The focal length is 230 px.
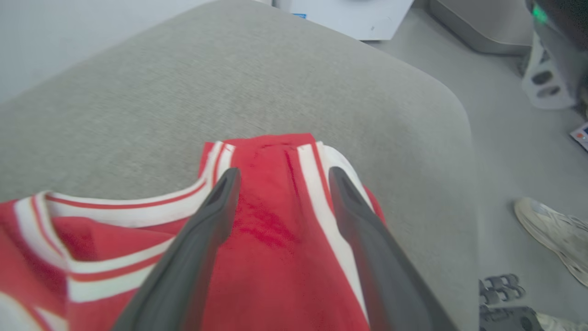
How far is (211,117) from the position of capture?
21.9 centimetres

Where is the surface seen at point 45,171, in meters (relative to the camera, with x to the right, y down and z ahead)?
(-0.189, 0.009, 0.163)

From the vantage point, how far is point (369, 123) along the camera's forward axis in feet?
0.87

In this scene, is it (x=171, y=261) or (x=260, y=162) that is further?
(x=260, y=162)

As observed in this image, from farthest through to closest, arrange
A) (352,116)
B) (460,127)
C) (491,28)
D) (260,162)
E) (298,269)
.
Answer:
(491,28) → (460,127) → (352,116) → (260,162) → (298,269)

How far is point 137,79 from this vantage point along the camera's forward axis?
237 millimetres

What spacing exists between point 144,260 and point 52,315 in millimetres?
53

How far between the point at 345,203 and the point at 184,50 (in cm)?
29.6

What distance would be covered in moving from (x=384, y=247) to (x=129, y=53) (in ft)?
1.11

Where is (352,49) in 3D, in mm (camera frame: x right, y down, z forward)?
(101, -179, 364)

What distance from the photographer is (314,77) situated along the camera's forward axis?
29.6 centimetres

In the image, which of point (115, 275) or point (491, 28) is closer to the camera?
point (115, 275)

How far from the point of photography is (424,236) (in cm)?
20.1

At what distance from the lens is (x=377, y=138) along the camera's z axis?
9.98 inches

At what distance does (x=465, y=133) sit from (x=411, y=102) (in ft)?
0.26

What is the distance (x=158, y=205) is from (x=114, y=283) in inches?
2.79

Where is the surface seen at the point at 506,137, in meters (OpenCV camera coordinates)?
(0.766, -0.076, 0.761)

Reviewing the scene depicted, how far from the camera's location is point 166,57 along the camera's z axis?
268 mm

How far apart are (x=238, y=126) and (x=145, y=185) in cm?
9.3

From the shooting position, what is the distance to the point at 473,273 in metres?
0.19

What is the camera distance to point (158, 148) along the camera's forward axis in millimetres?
189

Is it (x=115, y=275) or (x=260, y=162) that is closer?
(x=115, y=275)

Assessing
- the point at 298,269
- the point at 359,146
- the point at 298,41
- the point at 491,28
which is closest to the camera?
the point at 298,269
